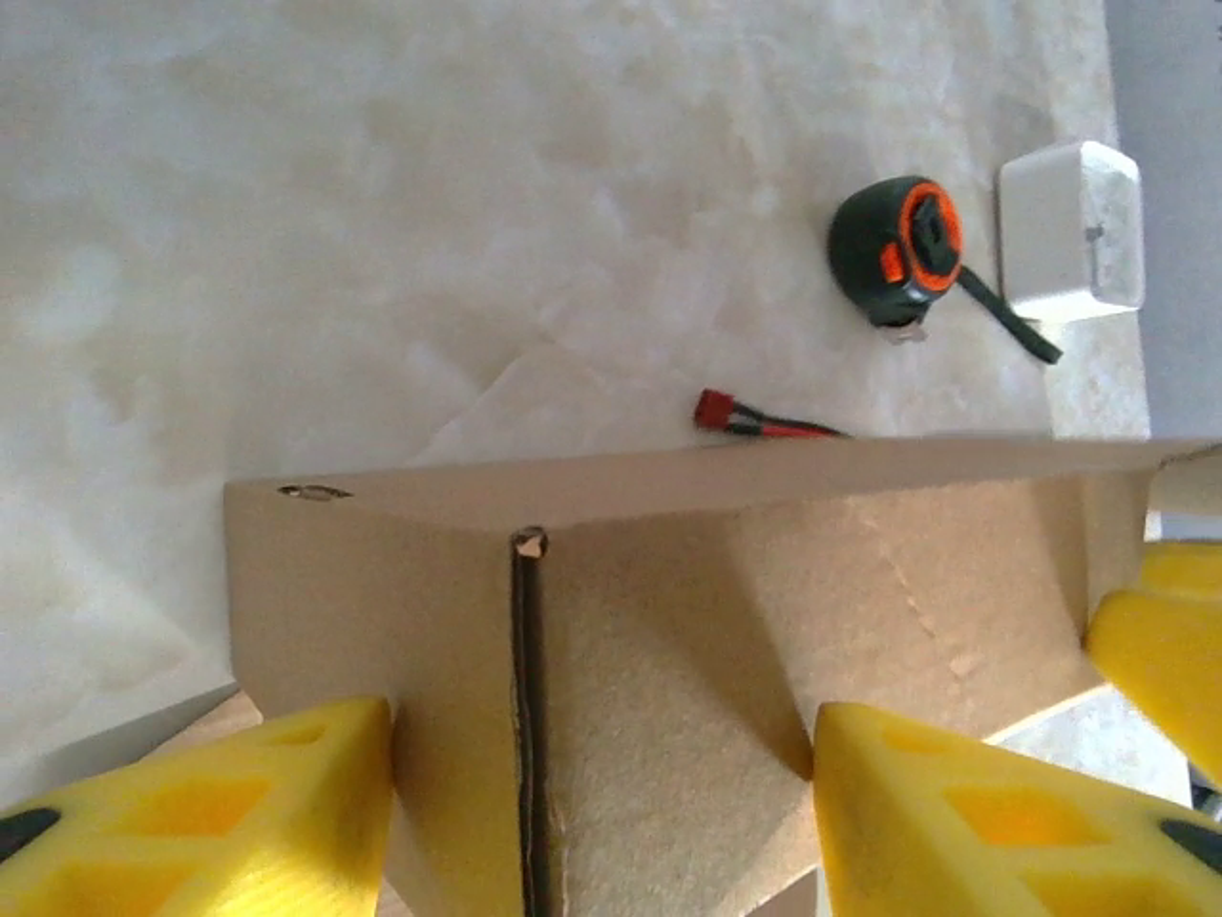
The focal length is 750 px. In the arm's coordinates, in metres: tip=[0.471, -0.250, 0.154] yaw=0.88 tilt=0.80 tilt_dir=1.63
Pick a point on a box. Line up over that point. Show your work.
Box: pixel (608, 640)
Spot straight below the gripper: (604, 739)
Gap right in the picture ≈ -0.011 m
Gap up in the picture ≈ 0.015 m
Picture right, in the arm's axes = (cos(yaw), sin(yaw)) = (cos(0.88), sin(0.88)) = (0.637, 0.771)
Picture up, in the arm's axes = (-sin(yaw), cos(yaw)) = (-0.771, 0.637)
Move = gap right * picture right + gap up * picture up = -0.011 * (0.637, 0.771) + 0.015 * (-0.771, 0.637) = (-0.019, 0.001) m
Goal = tip + move = (0.471, -0.250) + (-0.019, 0.001) = (0.452, -0.249) m
Length of the move = sqrt((-0.019)^2 + 0.001^2) = 0.019 m
Lined up before the move (within 0.02 m)? 0.019 < 0.02, so yes
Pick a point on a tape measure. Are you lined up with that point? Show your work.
Tape measure: pixel (898, 234)
Spot straight below the gripper: (604, 739)
Gap right in the picture ≈ 0.212 m
Gap up in the picture ≈ 0.138 m
Picture right, in the arm's axes = (cos(yaw), sin(yaw)) = (cos(0.88), sin(0.88)) = (0.637, 0.771)
Picture up, in the arm's axes = (-sin(yaw), cos(yaw)) = (-0.771, 0.637)
Move = gap right * picture right + gap up * picture up = 0.212 * (0.637, 0.771) + 0.138 * (-0.771, 0.637) = (0.029, 0.251) m
Goal = tip + move = (0.471, -0.250) + (0.029, 0.251) = (0.500, 0.001) m
Length of the move = sqrt(0.029^2 + 0.251^2) = 0.253 m
Lined up (within 0.02 m)? 0.253 >= 0.02, so no
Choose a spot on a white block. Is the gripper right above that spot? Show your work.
White block: pixel (1066, 199)
Spot straight below the gripper: (604, 739)
Gap right in the picture ≈ 0.356 m
Gap up in the picture ≈ 0.186 m
Picture right, in the arm's axes = (cos(yaw), sin(yaw)) = (cos(0.88), sin(0.88)) = (0.637, 0.771)
Picture up, in the arm's axes = (-sin(yaw), cos(yaw)) = (-0.771, 0.637)
Move = gap right * picture right + gap up * picture up = 0.356 * (0.637, 0.771) + 0.186 * (-0.771, 0.637) = (0.083, 0.393) m
Goal = tip + move = (0.471, -0.250) + (0.083, 0.393) = (0.554, 0.143) m
Length of the move = sqrt(0.083^2 + 0.393^2) = 0.402 m
Lined up (within 0.02 m)? 0.402 >= 0.02, so no
